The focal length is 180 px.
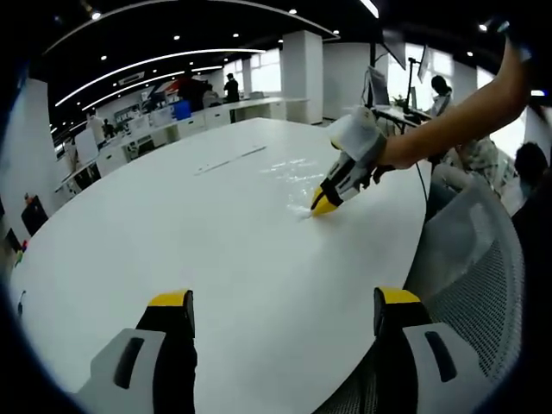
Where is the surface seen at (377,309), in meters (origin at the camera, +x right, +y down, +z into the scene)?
(0.057, 0.060, 0.085)

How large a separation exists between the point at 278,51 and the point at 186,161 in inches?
224.52

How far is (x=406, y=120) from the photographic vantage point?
651mm

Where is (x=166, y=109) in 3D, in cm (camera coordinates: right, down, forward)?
(-153.4, -131.1, 183.7)

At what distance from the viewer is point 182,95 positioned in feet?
8.435

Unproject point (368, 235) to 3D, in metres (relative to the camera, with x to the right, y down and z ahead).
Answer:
(0.156, 0.048, 0.298)

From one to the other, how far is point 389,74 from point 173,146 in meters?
4.667

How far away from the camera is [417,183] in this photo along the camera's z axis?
446 millimetres

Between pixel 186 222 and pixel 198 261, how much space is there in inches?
4.52

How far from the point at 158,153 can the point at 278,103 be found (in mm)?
2911

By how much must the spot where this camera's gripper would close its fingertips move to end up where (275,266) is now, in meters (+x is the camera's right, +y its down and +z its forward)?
(-0.006, 0.036, 0.134)

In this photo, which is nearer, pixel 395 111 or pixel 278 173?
pixel 278 173

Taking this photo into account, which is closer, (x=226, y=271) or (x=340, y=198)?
(x=226, y=271)

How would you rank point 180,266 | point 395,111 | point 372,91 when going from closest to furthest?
point 180,266
point 372,91
point 395,111

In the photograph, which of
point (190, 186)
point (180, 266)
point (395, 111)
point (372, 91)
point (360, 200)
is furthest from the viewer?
point (395, 111)

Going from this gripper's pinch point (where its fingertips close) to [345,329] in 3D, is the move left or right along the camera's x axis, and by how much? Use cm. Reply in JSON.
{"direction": "right", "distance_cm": 7.9}

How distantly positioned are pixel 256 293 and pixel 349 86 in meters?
5.271

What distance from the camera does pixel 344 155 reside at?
1.010ft

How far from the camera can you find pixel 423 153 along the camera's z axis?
210 mm

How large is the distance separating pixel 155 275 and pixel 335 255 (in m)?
0.296

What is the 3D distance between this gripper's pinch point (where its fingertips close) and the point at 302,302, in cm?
11.5

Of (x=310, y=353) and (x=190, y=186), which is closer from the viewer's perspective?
(x=310, y=353)

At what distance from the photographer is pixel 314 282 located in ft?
0.769

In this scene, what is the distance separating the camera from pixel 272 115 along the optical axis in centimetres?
312.6

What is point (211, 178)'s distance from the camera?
0.489 m

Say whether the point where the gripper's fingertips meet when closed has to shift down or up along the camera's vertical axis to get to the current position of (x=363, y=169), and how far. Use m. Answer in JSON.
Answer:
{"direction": "up", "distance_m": 0.110}

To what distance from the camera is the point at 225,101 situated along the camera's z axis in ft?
12.135
